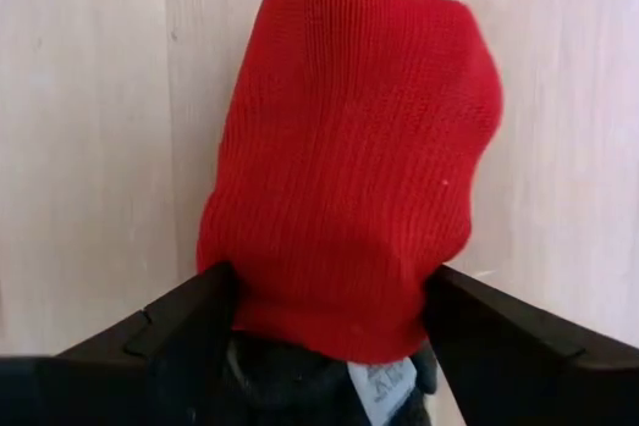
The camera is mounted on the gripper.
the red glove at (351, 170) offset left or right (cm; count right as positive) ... +0.3
